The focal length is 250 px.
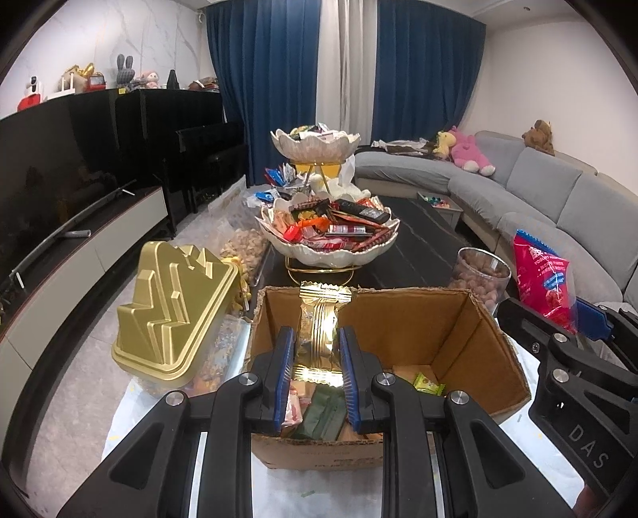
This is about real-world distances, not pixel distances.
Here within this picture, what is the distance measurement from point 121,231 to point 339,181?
44.79 inches

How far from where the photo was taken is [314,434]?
0.230 m

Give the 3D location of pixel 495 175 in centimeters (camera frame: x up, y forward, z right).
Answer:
(85.7, 164.5, 161.0)

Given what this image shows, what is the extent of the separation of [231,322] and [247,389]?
28.9 centimetres

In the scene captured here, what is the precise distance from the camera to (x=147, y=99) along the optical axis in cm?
103.4

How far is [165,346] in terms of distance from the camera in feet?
0.691

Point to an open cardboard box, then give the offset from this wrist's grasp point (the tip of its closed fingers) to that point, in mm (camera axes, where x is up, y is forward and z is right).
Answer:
[483,339], offset (-39, 82, 180)

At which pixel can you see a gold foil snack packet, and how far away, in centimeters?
(321,319), 12.6 centimeters

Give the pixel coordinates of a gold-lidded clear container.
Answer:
[172, 311]

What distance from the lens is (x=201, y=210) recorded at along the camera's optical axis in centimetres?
192.1

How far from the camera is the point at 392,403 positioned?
0.215ft

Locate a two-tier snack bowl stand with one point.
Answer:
[327, 235]

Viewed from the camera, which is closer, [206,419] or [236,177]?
[206,419]

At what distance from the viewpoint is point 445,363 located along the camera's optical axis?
0.283m

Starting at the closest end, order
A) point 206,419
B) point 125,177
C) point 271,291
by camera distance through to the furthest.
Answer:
1. point 206,419
2. point 271,291
3. point 125,177

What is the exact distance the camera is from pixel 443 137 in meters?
1.962

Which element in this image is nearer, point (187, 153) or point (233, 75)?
point (187, 153)

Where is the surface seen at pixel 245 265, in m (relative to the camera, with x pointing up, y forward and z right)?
(0.012, 0.503, -0.150)

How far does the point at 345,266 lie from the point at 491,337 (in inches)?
10.67

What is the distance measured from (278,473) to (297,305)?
0.657 feet

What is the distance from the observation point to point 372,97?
6.569ft
